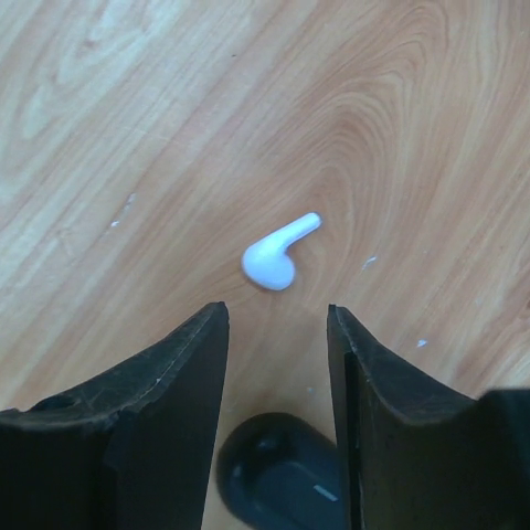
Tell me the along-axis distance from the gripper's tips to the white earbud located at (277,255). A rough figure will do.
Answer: 3 centimetres in the pointing direction.
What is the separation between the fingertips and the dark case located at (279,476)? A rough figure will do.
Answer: Approximately 5 centimetres.
